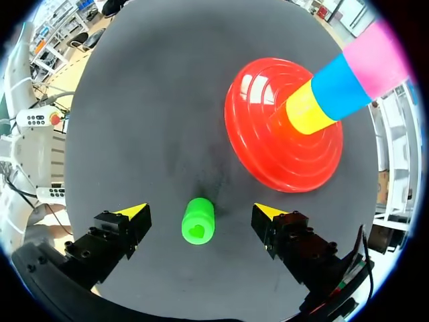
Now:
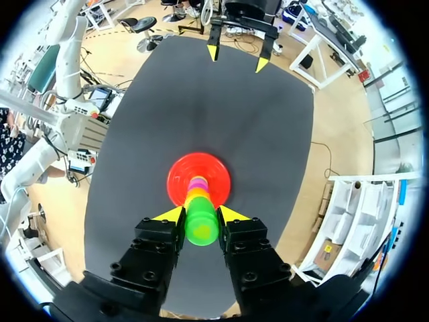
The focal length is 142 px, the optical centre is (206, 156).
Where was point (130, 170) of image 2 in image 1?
[118, 163]
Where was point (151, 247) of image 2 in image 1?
on the gripper
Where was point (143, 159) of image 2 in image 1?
[140, 121]
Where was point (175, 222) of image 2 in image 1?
on the gripper
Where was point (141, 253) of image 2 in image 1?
on the gripper
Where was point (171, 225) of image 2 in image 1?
on the gripper
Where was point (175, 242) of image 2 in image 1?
on the gripper
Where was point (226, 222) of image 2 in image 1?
on the gripper
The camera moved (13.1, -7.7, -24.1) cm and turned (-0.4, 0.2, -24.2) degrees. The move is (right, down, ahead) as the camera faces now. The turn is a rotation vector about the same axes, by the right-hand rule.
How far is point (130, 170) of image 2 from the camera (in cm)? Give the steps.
In image 1: (118, 163)
Lens distortion: too large to triangulate
Depth ≈ 38.7 cm
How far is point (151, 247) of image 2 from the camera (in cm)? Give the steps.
In image 1: it moves with the camera, so can't triangulate
Depth ≈ 6.5 cm
